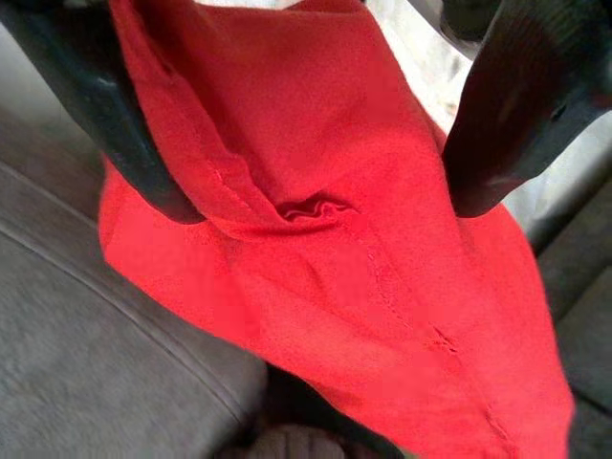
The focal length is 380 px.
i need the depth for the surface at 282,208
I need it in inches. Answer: 3
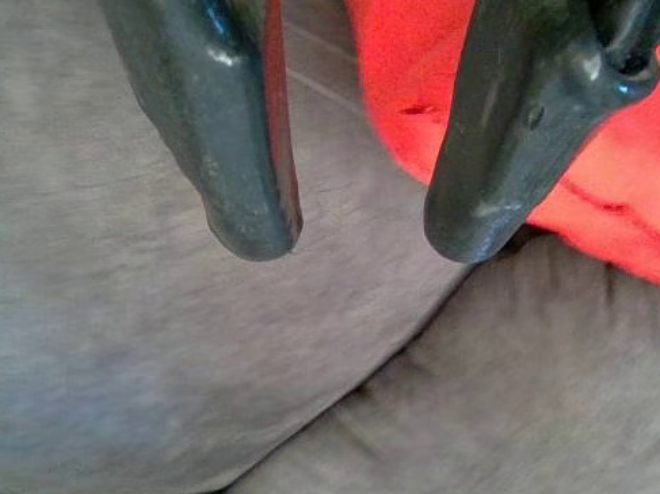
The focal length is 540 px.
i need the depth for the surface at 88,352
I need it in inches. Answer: 13
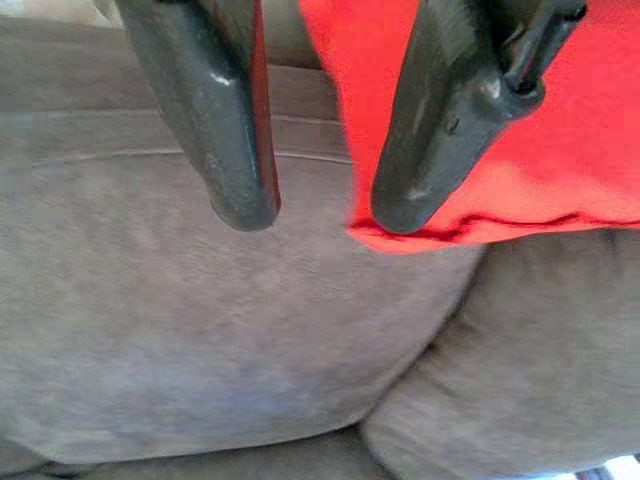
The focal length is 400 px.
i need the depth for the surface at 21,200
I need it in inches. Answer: 10
